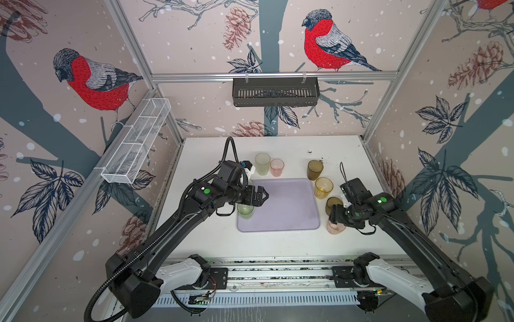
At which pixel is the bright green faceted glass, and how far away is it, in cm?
(246, 211), 91.4 cm
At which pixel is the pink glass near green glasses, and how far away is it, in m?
(276, 165), 1.056 m
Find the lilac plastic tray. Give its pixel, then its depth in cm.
(288, 204), 94.3 cm
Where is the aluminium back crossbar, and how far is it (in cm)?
(157, 77), 96.4 cm
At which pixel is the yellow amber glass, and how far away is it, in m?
(323, 186), 0.981 m
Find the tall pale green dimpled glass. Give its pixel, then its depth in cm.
(262, 160), 98.6 cm
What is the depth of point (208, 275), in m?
0.68
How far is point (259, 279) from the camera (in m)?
0.75
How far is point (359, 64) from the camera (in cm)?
92.3
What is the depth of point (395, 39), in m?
0.84
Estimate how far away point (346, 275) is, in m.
0.74
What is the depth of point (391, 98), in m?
1.02
